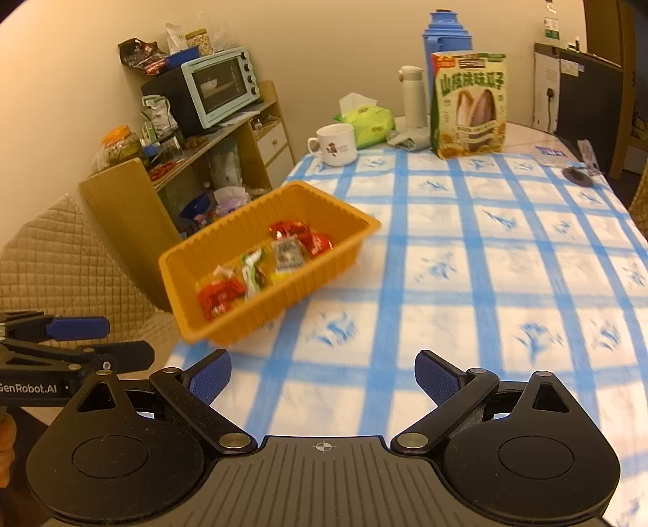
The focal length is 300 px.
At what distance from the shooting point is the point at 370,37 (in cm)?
97.5

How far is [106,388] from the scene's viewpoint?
0.225ft

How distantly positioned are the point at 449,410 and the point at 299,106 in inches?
60.81

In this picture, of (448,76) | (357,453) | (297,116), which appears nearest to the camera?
(357,453)

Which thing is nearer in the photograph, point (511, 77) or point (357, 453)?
point (357, 453)

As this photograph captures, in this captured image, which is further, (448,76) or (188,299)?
(448,76)

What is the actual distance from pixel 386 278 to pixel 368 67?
1.171m

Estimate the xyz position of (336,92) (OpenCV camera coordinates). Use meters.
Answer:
(0.062, -0.876, 1.221)

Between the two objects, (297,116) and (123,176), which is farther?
(297,116)

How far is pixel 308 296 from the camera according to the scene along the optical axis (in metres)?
0.400

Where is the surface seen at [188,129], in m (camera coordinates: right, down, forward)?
(-0.539, -0.603, 1.013)

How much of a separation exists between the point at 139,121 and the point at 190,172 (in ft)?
1.292

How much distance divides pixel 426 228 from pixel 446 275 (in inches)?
4.20

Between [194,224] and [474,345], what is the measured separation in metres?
1.069

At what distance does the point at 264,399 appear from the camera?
12.11 inches

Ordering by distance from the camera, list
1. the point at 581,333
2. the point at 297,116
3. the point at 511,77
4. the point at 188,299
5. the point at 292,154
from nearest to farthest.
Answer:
1. the point at 581,333
2. the point at 188,299
3. the point at 511,77
4. the point at 297,116
5. the point at 292,154

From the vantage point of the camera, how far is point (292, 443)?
0.185ft

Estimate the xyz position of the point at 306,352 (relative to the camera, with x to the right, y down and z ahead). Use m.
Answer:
(-0.019, 0.082, 0.341)

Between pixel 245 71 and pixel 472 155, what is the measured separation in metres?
1.111

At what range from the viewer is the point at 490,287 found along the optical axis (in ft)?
1.136

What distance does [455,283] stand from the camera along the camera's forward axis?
364 mm

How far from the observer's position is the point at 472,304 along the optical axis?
13.25 inches

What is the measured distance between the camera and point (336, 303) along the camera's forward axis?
382mm
